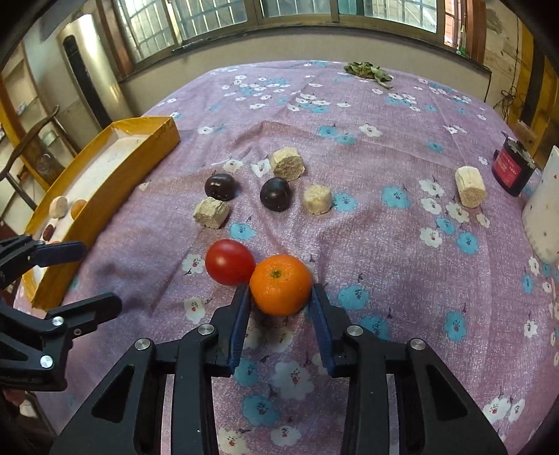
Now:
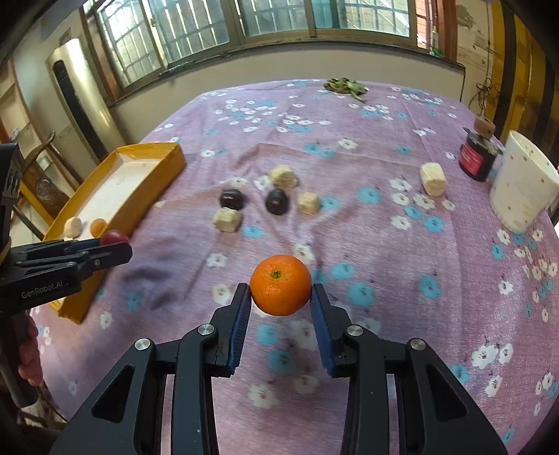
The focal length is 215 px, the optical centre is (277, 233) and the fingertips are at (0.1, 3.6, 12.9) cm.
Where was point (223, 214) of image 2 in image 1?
[205, 206]
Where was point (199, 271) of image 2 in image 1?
[172, 276]
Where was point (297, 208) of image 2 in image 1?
[302, 205]
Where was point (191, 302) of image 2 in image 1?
[159, 315]
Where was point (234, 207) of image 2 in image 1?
[223, 197]
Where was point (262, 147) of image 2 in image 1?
[267, 125]
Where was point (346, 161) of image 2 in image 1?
[368, 151]
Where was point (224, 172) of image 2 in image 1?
[218, 153]
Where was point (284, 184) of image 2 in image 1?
[288, 172]
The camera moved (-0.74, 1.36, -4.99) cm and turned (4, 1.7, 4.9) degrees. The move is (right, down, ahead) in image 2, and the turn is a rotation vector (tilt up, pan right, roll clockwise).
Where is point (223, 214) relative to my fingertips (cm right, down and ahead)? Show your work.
Match in image 1: (205, 206)
Lens distortion: small
Corrected for the turn = (205, 206) rotated by (-4, -1.7, -4.9) degrees = (197, 227)
Parallax in x = 197 − 223 = -26 px
Pixels from centre = 197 − 277 = -80 px
Depth = (focal length × move right − pixels from centre × move ahead) / parallax = (215 × (-0.74) − (-80) × (-4.99)) / (-26) = (-159.1 − 399.2) / (-26) = -558.3 / (-26) = 21.5 cm
Right of the camera ≈ -5.6 cm
Down from the camera ≈ -1.9 cm
Offset = (right, down, depth) − fingertips = (-5.6, -1.9, 21.5) − (0.1, 3.6, 12.9) = (-5.7, -5.5, 8.6) cm
Between the fingers? no
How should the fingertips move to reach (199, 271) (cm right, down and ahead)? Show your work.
Match in image 1: (172, 276)
Lens distortion: too large to triangulate
Estimated depth ≈ 19.5 cm
Right of the camera ≈ -7.5 cm
Down from the camera ≈ 3.7 cm
Offset = (right, down, depth) − fingertips = (-7.5, 3.7, 19.5) − (0.1, 3.6, 12.9) = (-7.6, 0.1, 6.6) cm
Between the fingers? no
